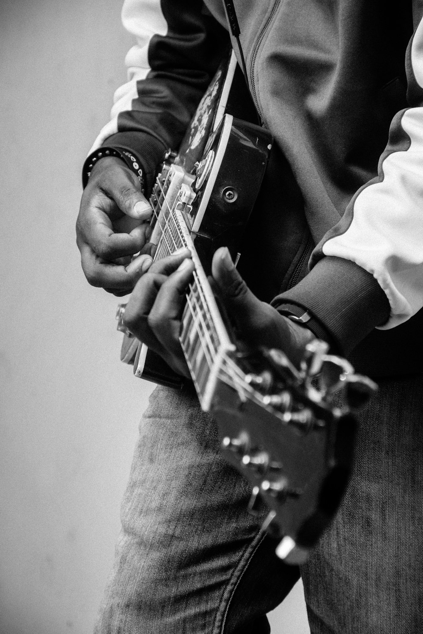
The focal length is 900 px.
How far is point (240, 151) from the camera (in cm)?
126.8
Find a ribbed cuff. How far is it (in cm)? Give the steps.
Location: (340, 300)
Edges: (300, 281), (385, 321)
Size in the image = sqrt((385 - 300)^2 + (321 - 281)^2) = 94 px
Actual size ≈ 10.8 cm
Depth = focal length * actual size / size in the image = 900 * 10.8 / 94 = 103.4 cm
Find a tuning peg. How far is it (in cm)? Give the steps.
Location: (279, 489)
Edges: (261, 484), (300, 494)
Size in the image = sqrt((300 - 261)^2 + (494 - 484)^2) = 40 px
Actual size ≈ 3.7 cm
Depth = focal length * actual size / size in the image = 900 * 3.7 / 40 = 83.2 cm
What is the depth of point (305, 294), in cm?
103.6
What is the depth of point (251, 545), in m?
1.338
